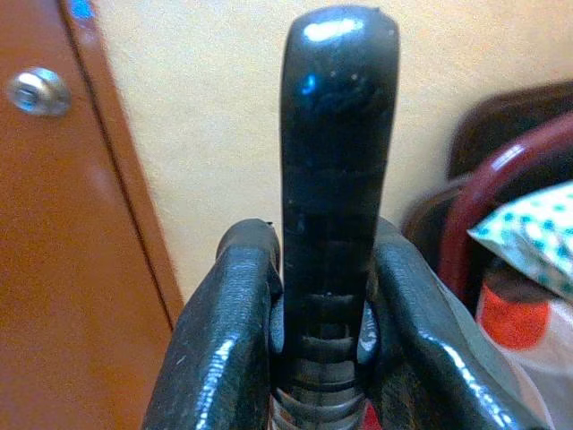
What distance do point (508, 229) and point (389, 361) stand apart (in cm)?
53.1

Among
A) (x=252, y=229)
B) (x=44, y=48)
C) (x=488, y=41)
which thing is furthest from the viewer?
(x=488, y=41)

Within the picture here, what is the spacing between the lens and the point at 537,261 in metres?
0.478

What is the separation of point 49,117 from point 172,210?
0.215 metres

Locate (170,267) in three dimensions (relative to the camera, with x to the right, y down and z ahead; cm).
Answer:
(-20.3, 10.1, 63.8)

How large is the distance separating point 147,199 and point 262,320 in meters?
0.563

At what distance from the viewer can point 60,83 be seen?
0.494 meters

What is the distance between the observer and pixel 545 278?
1.557 feet

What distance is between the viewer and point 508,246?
509 millimetres

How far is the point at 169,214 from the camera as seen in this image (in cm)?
60.3

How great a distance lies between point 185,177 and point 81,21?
0.806 feet

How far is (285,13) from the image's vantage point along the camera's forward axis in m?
0.516

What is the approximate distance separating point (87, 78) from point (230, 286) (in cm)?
54.9

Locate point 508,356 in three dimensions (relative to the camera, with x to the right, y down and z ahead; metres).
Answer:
(0.326, 0.217, 0.535)

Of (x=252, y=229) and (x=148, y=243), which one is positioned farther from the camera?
(x=148, y=243)

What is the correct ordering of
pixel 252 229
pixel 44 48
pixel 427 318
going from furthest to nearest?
pixel 44 48, pixel 252 229, pixel 427 318

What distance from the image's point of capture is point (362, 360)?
0.224 feet

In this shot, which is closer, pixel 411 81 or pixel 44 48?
pixel 44 48

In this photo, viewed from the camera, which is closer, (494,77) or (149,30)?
(149,30)

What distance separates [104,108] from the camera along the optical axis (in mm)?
519

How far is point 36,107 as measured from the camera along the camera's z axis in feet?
1.520

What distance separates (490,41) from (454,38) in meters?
0.066

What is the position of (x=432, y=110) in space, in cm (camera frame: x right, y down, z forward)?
(24.8, -16.8, 61.9)
